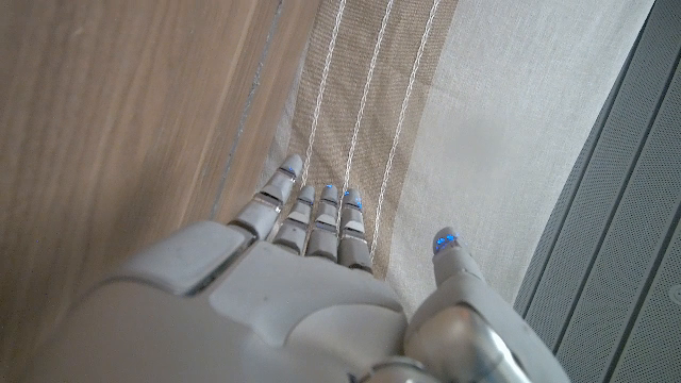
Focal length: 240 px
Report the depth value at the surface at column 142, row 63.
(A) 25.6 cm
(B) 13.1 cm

(B)

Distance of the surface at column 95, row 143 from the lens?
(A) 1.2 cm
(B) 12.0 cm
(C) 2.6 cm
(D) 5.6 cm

(B)

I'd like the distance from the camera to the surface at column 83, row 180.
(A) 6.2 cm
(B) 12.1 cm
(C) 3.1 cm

(B)

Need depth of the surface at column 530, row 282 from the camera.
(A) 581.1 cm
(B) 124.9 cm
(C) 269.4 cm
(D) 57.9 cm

(B)

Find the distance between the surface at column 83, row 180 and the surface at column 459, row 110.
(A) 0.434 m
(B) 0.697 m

(B)

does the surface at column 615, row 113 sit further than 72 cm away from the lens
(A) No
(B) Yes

(B)

